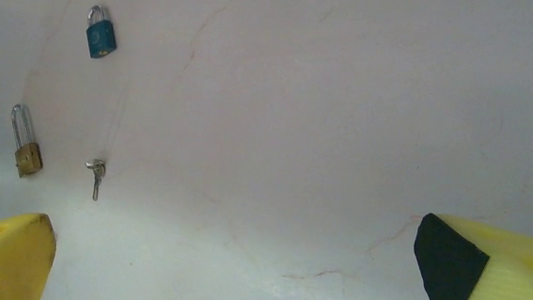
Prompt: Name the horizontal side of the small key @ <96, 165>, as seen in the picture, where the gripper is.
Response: right

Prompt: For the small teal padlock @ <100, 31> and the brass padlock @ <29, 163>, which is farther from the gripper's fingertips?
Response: the brass padlock

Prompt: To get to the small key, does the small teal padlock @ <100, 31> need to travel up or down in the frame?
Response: down

